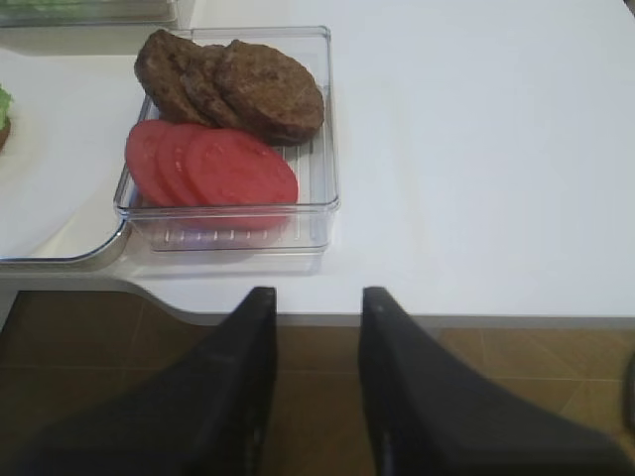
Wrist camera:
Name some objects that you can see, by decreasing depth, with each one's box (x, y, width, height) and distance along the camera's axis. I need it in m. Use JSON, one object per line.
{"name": "green lettuce", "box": [0, 86, 12, 44], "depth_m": 0.383}
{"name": "brown meat patty", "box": [214, 40, 110, 105], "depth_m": 0.363}
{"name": "brown meat patty", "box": [182, 46, 67, 85], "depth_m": 0.346}
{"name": "brown meat patty", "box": [134, 30, 81, 96], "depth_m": 0.344}
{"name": "clear plastic container", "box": [114, 27, 225, 226], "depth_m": 0.335}
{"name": "red tomato slice", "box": [186, 129, 113, 100], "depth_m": 0.321}
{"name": "red tomato slice", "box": [156, 124, 53, 82], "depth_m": 0.311}
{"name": "red tomato slice", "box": [125, 120, 51, 86], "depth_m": 0.306}

